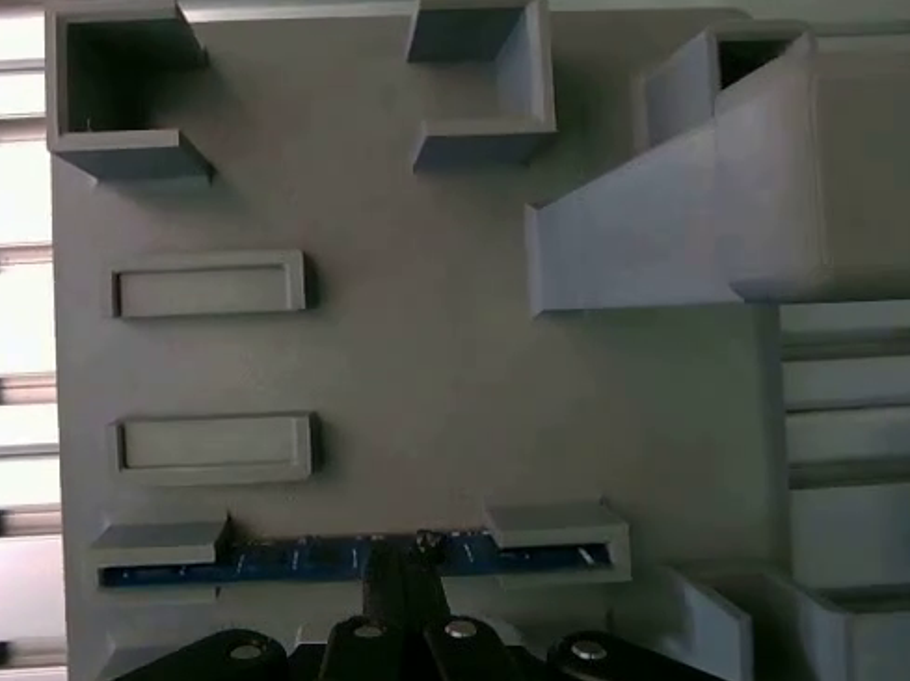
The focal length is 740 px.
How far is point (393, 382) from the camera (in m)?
0.218
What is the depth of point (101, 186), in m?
0.219
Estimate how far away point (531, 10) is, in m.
0.184
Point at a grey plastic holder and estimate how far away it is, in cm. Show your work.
Location: (116, 64)
Endpoints: (124, 11), (130, 179)
Apparent span = sqrt((130 - 124)^2 + (179 - 11)^2) = 168 px
True span ≈ 4.5 cm
Distance from the camera = focal length * true span / apparent span = 740 * 4.5 / 168 = 19.8 cm
